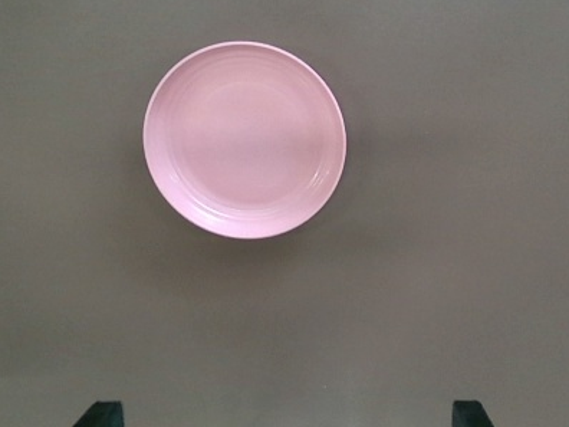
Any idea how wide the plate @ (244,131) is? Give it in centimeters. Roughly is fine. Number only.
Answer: 20
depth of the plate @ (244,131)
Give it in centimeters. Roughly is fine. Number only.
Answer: 57
